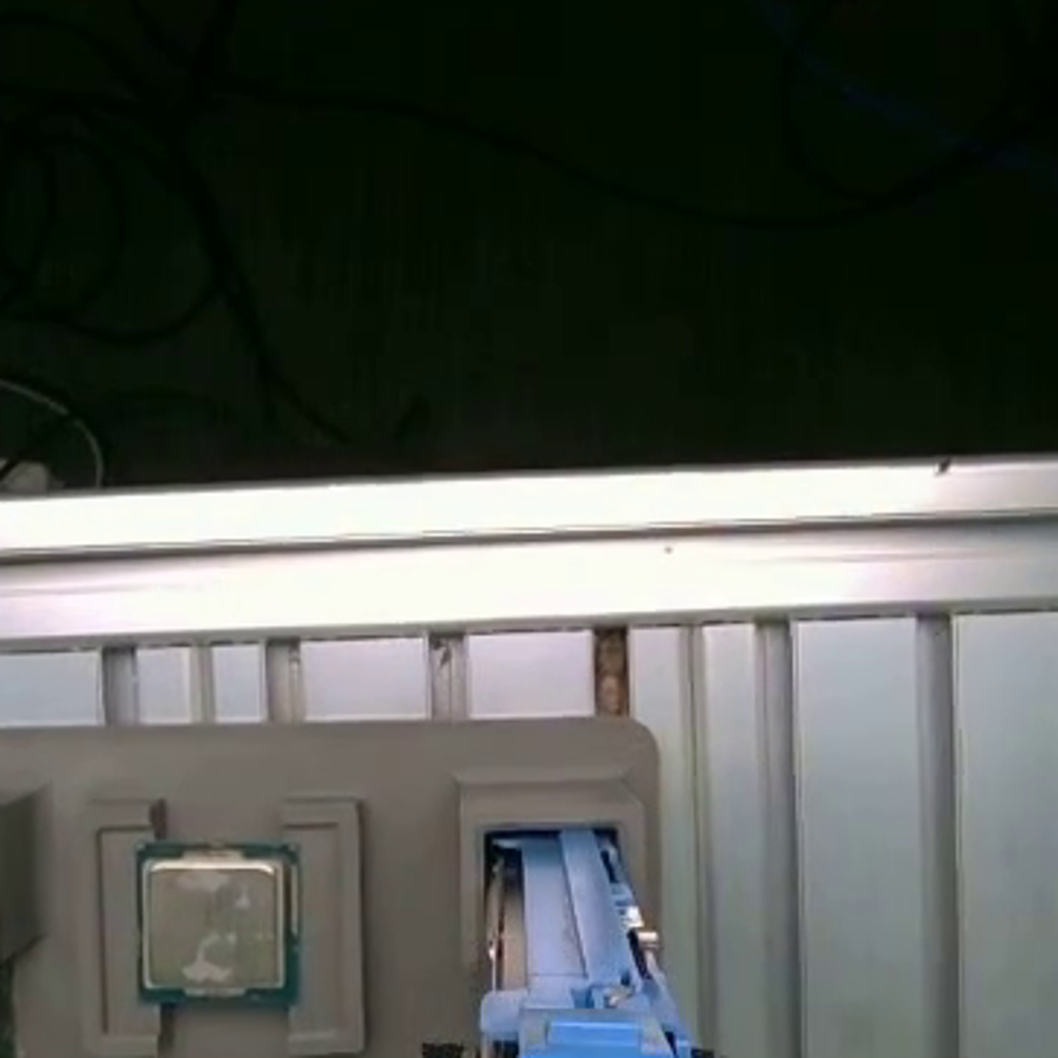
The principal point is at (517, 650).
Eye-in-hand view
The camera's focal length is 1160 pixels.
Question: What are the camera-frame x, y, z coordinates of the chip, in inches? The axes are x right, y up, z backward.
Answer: [-2.7, -2.4, -10.3]

